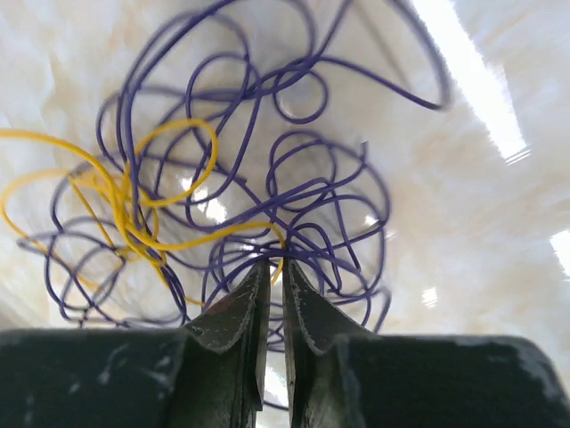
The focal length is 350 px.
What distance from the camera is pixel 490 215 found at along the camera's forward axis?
0.141 metres

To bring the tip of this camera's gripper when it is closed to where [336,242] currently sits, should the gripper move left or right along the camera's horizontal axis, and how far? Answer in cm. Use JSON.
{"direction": "right", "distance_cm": 2.7}

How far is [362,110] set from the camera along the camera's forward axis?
0.430 feet

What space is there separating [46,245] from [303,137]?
0.521ft

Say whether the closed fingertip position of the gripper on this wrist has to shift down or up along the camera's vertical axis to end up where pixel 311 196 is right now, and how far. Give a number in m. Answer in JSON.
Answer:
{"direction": "up", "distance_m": 0.029}

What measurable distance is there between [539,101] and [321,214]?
8.9 cm

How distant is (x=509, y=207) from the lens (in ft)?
0.452

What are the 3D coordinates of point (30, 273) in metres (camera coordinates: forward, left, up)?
(0.208, 0.153, -0.034)

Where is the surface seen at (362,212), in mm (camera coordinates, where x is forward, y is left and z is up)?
(150, -33, 2)

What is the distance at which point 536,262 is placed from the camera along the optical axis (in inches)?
5.76

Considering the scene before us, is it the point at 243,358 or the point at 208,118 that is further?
the point at 208,118

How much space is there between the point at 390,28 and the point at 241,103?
0.196ft

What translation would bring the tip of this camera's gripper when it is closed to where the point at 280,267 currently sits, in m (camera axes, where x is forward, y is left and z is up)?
(0.019, -0.001, -0.004)

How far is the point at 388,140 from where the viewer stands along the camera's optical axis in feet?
0.441

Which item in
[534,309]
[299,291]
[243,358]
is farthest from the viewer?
[534,309]

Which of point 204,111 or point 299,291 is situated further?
point 204,111

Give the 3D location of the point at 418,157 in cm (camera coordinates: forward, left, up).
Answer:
(13.5, -5.2, 2.3)

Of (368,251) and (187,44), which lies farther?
(368,251)

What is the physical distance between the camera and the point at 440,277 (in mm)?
158

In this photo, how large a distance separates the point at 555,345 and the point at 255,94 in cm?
17.9

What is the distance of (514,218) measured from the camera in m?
0.139

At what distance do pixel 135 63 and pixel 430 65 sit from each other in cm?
11.2

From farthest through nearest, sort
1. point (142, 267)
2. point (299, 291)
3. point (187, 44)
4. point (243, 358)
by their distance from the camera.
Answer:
point (142, 267), point (187, 44), point (299, 291), point (243, 358)

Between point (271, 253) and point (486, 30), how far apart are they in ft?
0.387

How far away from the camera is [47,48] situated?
0.465 feet

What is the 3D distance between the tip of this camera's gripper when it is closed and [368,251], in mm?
43

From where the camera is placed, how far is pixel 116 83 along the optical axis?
0.144m
